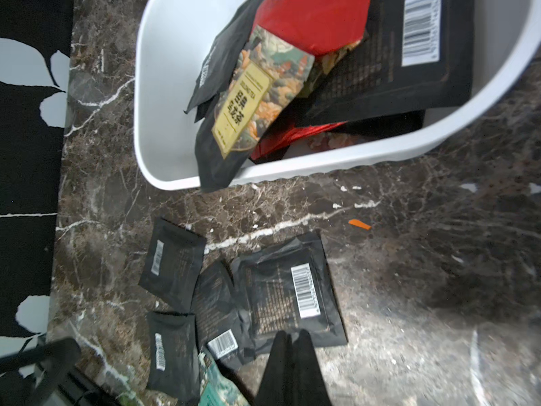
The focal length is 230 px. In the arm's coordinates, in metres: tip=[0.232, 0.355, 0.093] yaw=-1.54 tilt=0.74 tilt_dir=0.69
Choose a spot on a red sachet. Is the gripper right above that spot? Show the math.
Red sachet: at (318, 26)
Going straight down, the gripper lands at: (344, 294)
Offset right in the image ≈ 0.006 m (as if seen from straight overhead; perspective puts the point's pixel left of the landing spot)
Offset up in the image ≈ 0.142 m
Image right, in the arm's axes = (cos(yaw), sin(yaw)) = (cos(-1.54), sin(-1.54)) = (0.031, -1.000)
Image up, in the arm's axes = (-sin(yaw), cos(yaw)) = (1.000, 0.031)
Move = offset right * image right + offset up * image up = 0.006 * (0.031, -1.000) + 0.142 * (1.000, 0.031) = (0.142, -0.002) m
New position = tip + move = (0.232, 0.355) + (0.142, -0.002) = (0.374, 0.353) m
Length of the move = sqrt(0.142^2 + (-0.002)^2) = 0.142 m
Lined up (within 0.02 m)? 0.142 >= 0.02, so no
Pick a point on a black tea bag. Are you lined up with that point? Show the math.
Black tea bag: at (176, 250)
Going straight down, the gripper lands at: (344, 294)
Offset right in the image ≈ -0.180 m
Offset up in the image ≈ 0.022 m
Image right, in the arm's axes = (cos(yaw), sin(yaw)) = (cos(-1.54), sin(-1.54)) = (0.031, -1.000)
Image up, in the arm's axes = (-sin(yaw), cos(yaw)) = (1.000, 0.031)
Move = offset right * image right + offset up * image up = -0.180 * (0.031, -1.000) + 0.022 * (1.000, 0.031) = (0.016, 0.181) m
New position = tip + move = (0.232, 0.355) + (0.016, 0.181) = (0.248, 0.536) m
Length of the move = sqrt(0.016^2 + 0.181^2) = 0.182 m
Lined up (within 0.02 m)? 0.182 >= 0.02, so no
